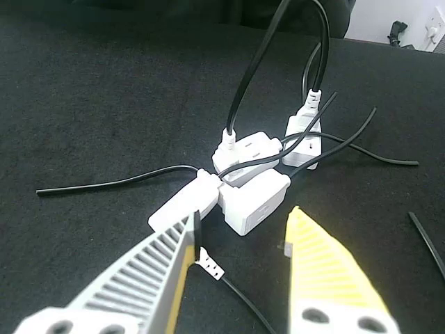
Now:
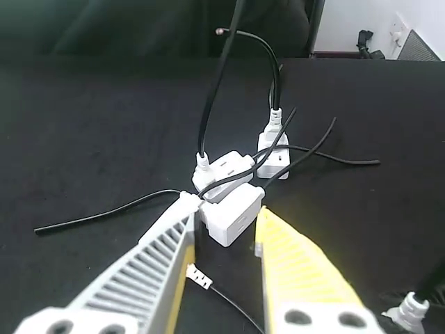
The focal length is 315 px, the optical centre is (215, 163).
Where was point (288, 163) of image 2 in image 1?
[319, 153]
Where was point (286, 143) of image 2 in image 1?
[319, 131]
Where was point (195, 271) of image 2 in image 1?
[207, 258]
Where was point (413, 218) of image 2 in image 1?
out of view
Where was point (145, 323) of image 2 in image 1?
on the gripper
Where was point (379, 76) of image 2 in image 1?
[425, 70]
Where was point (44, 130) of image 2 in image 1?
[56, 83]
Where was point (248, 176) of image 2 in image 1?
[274, 162]
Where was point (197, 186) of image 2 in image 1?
[217, 165]
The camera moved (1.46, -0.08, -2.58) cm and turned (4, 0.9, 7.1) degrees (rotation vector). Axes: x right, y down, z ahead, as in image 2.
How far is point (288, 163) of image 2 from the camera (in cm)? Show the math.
In image 1: (319, 153)
Lens distortion: small
With the camera's turn undone = (319, 153) rotated by (-4, -0.9, -7.1) degrees = (313, 163)
Disparity in x = 313 − 288 = 25 px
Pixels from centre = 313 − 215 = 98 px
Depth = (focal length × move right − pixels from centre × move ahead) / disparity = (315 × 1.46 − 98 × (-2.58)) / 25 = (459.9 − (-252.84)) / 25 = 712.74 / 25 = 28.5 cm
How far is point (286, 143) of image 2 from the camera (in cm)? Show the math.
In image 1: (319, 131)
Lens distortion: small
With the camera's turn undone = (319, 131) rotated by (-4, -0.9, -7.1) degrees = (310, 141)
Disparity in x = 310 − 286 = 24 px
Pixels from centre = 310 − 215 = 95 px
Depth = (focal length × move right − pixels from centre × move ahead) / disparity = (315 × 1.46 − 95 × (-2.58)) / 24 = (459.9 − (-245.1)) / 24 = 705 / 24 = 29.4 cm
